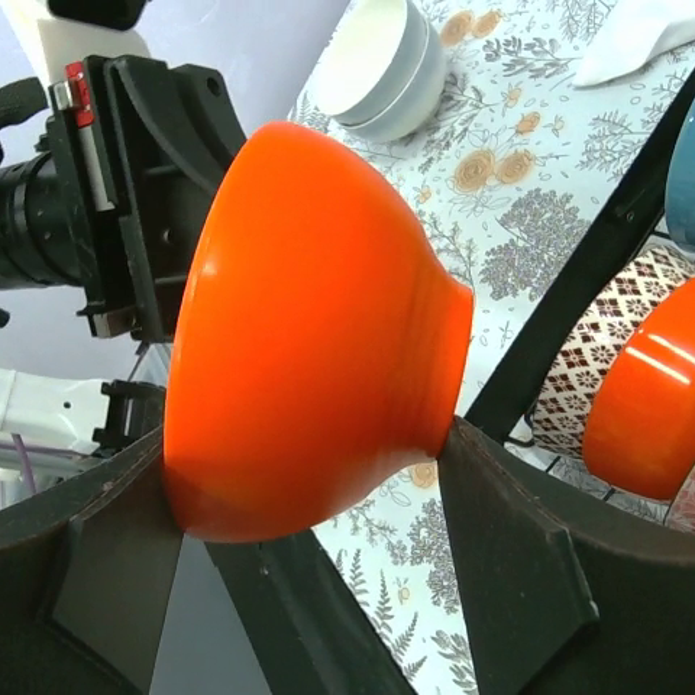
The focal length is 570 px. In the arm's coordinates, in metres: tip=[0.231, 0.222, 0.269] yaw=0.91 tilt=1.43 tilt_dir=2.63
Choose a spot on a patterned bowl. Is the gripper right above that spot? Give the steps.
Patterned bowl: at (660, 268)
Spot straight below the gripper: (661, 542)
Offset right in the picture ≈ 0.060 m
Offset up in the picture ≈ 0.094 m
Picture right, in the arm's axes = (cos(yaw), sin(yaw)) = (cos(0.91), sin(0.91)) = (0.614, 0.790)
Picture up, in the arm's axes = (-sin(yaw), cos(yaw)) = (-0.790, 0.614)
Move = offset right × picture right + offset up × picture up = 0.060 × (0.614, 0.790) + 0.094 × (-0.790, 0.614) = (-0.037, 0.105) m
New position = tip + move = (0.231, 0.222) + (-0.037, 0.105) = (0.194, 0.327) m
Distance to move = √((-0.037)² + 0.105²) = 0.111 m
Lined up (within 0.02 m)? 0.111 ≥ 0.02, so no
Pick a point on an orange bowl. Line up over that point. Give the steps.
Orange bowl: at (684, 369)
Spot straight below the gripper: (661, 542)
Offset right in the picture ≈ 0.057 m
Offset up in the picture ≈ 0.044 m
Picture right, in the arm's axes = (cos(yaw), sin(yaw)) = (cos(0.91), sin(0.91)) = (0.614, 0.790)
Picture up, in the arm's axes = (-sin(yaw), cos(yaw)) = (-0.790, 0.614)
Move = offset right × picture right + offset up × picture up = 0.057 × (0.614, 0.790) + 0.044 × (-0.790, 0.614) = (0.000, 0.072) m
New position = tip + move = (0.231, 0.222) + (0.000, 0.072) = (0.231, 0.294) m
Distance to move = √(0.000² + 0.072²) = 0.072 m
Lined up before moving (within 0.02 m)? 0.072 ≥ 0.02, so no
